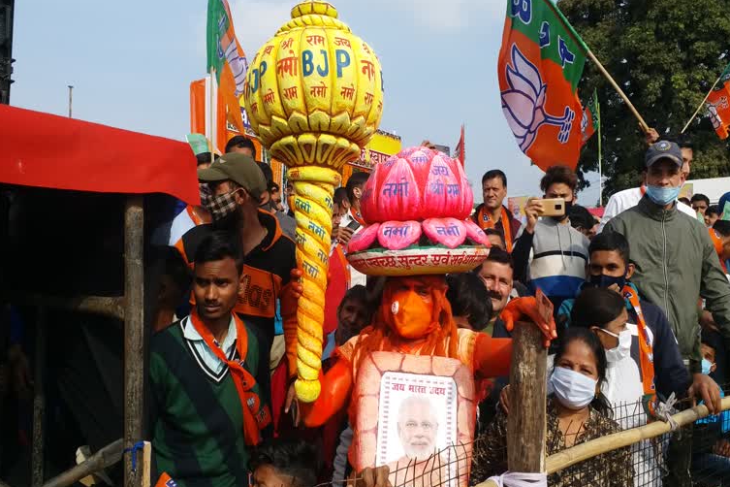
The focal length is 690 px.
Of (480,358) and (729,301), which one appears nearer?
(480,358)

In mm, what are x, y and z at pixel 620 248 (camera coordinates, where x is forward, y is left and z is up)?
(3886, -1447, -30)

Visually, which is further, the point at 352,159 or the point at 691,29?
the point at 691,29

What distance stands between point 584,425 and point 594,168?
19324mm

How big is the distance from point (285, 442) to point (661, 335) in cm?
206

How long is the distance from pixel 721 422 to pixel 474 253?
240cm

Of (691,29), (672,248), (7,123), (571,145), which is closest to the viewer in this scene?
(7,123)

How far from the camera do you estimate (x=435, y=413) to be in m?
2.71

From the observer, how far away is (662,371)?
3653 millimetres

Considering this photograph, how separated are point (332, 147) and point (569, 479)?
173 cm

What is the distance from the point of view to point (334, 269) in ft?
16.3

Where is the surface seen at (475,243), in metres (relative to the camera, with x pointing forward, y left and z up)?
(2.75, -0.44, 0.00)

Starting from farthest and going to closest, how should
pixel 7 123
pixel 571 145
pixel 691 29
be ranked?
pixel 691 29, pixel 571 145, pixel 7 123

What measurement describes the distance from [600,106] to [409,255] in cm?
1964

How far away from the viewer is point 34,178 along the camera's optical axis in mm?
2103

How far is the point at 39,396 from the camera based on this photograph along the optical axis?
114 inches

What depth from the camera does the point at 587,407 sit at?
10.6 ft

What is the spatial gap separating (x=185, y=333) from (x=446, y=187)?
128 cm

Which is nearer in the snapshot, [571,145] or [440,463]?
[440,463]

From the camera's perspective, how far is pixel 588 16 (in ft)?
69.4

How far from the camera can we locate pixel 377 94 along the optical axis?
8.82ft

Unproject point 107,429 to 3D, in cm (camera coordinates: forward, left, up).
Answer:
(262, 98, -71)

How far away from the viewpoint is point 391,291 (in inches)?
112
